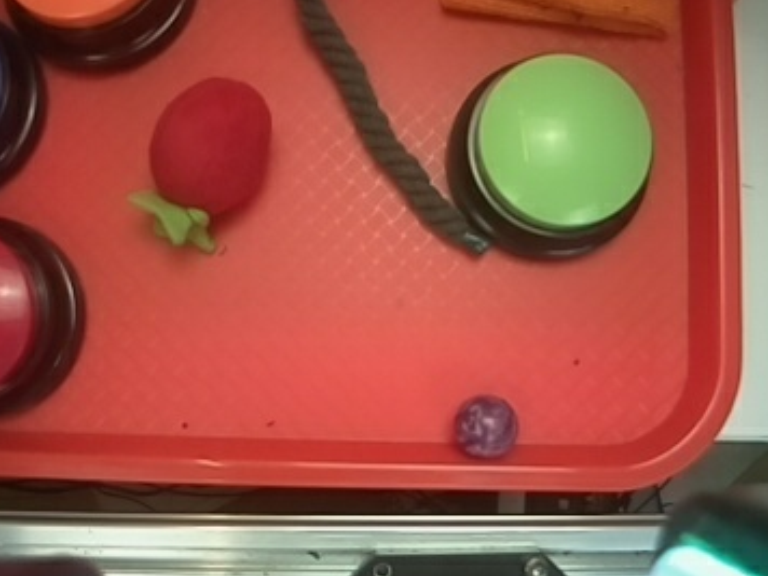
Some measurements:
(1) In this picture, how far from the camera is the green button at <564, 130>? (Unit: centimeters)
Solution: 27.6 cm
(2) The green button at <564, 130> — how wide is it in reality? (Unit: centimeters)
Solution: 7.1 cm
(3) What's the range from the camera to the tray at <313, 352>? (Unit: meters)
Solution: 0.299 m
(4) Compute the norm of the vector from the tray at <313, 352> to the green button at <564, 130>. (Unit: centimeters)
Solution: 13.4 cm
